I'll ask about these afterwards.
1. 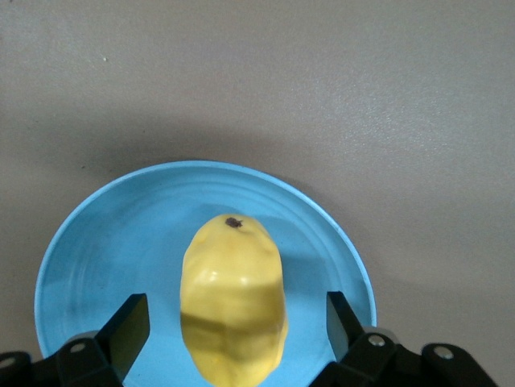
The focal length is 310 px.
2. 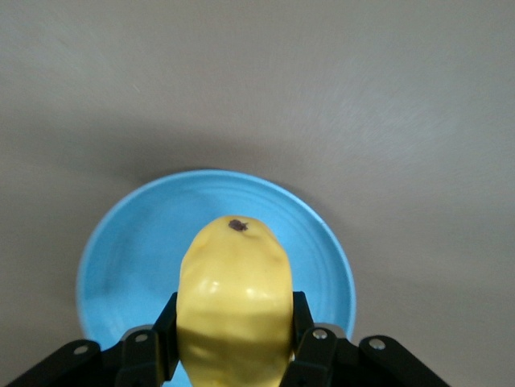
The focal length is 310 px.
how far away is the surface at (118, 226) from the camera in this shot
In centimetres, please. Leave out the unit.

22

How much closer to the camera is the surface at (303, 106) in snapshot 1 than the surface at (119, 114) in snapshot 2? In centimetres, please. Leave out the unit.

5

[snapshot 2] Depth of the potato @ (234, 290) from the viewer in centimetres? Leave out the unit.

12

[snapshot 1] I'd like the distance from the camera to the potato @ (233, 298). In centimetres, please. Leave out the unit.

13

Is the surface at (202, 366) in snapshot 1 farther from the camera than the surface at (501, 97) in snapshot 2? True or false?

false

